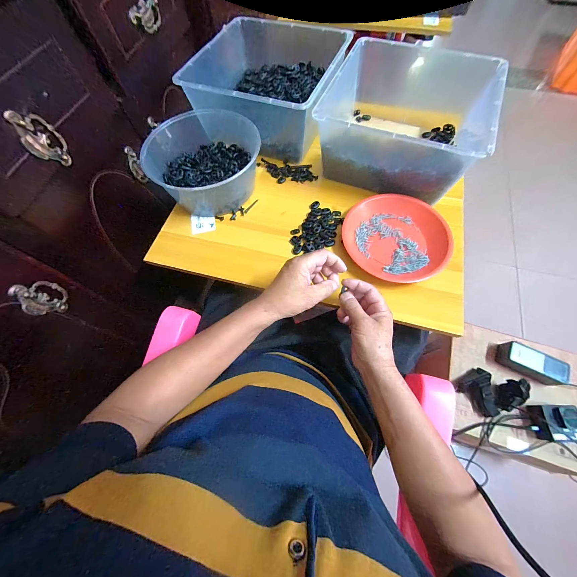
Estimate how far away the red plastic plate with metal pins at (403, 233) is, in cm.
48.0
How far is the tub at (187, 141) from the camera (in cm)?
53.7
